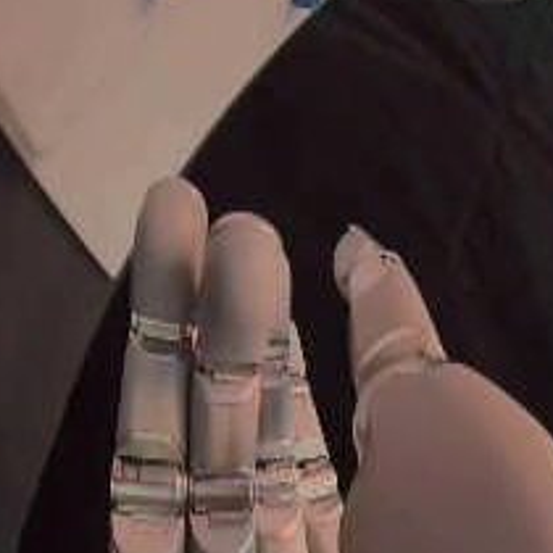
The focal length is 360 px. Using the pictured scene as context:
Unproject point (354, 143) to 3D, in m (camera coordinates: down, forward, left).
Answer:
(-0.211, 0.681, -0.140)

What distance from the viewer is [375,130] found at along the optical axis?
698 mm

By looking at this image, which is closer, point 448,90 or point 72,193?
point 72,193

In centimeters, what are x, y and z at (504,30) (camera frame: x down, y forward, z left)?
(-65.6, 88.7, -62.6)

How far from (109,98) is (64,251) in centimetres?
7.1

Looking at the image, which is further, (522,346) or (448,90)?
(448,90)

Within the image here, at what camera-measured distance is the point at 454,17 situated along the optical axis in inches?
33.73

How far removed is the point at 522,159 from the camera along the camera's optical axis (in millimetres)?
731

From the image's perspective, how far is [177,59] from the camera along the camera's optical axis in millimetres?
213

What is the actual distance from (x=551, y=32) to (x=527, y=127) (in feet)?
1.738

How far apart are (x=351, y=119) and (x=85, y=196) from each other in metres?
0.601

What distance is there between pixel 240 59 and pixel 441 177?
540 mm

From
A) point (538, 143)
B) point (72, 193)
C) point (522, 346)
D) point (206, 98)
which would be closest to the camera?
point (72, 193)

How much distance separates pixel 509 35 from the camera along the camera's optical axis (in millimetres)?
883

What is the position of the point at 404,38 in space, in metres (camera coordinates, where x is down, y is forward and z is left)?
(-0.482, 0.794, -0.275)

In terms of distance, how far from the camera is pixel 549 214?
0.693 m

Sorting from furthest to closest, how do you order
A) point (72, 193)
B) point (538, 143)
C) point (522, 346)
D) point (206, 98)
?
point (538, 143), point (522, 346), point (206, 98), point (72, 193)

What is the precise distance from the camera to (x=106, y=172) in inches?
7.96

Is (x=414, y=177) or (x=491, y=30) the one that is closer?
(x=414, y=177)

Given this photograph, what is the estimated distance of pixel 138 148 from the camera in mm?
222

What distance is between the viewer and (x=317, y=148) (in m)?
0.661

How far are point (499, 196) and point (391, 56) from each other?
354 mm

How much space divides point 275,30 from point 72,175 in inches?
8.04
